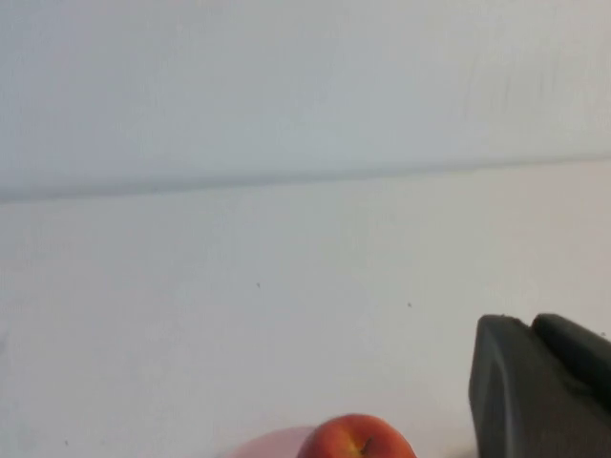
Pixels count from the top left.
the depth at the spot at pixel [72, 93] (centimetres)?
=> Estimated at 67.4 cm.
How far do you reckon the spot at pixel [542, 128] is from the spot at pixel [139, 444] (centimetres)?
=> ~66.8 cm
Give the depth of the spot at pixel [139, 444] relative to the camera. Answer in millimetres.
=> Roughly 433 mm from the viewpoint.
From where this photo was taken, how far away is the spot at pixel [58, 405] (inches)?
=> Approximately 18.2 in.
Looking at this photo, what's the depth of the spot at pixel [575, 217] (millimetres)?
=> 724 mm.
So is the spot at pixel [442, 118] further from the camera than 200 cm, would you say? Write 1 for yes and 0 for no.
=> 0
